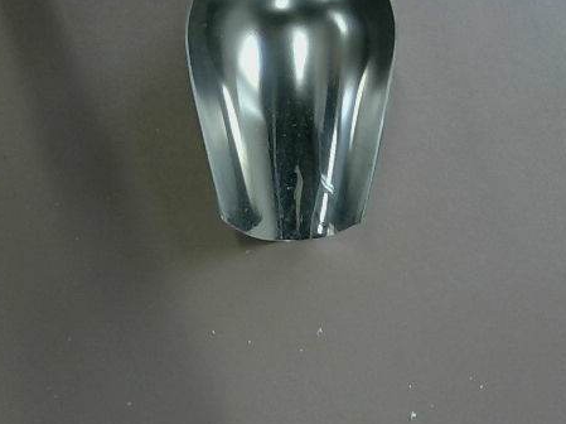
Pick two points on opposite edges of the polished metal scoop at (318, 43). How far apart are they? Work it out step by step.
Physical size ≈ 9.5 cm
Opposite edges: (187, 43), (393, 43)
Size in the image = 393 - 187 = 206 px
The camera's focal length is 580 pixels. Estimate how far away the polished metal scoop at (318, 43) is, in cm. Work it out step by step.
Distance = focal length · physical size / size in the image = 580 · 9.5 / 206 = 26.7 cm
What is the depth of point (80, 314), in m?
0.294
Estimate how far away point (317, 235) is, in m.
0.282
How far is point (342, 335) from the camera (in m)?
0.298
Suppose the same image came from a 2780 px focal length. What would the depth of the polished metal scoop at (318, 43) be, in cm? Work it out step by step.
Distance = focal length · physical size / size in the image = 2780 · 9.5 / 206 = 128.2 cm
